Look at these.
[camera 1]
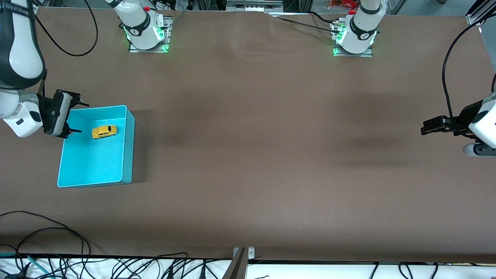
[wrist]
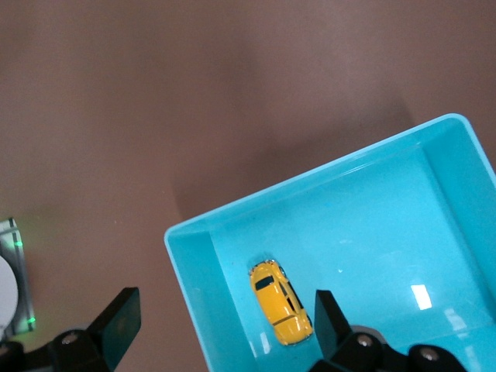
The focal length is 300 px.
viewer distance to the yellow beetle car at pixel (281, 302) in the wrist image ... 359 mm
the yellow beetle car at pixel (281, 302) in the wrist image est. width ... 45 mm
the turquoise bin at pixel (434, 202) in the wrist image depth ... 351 mm
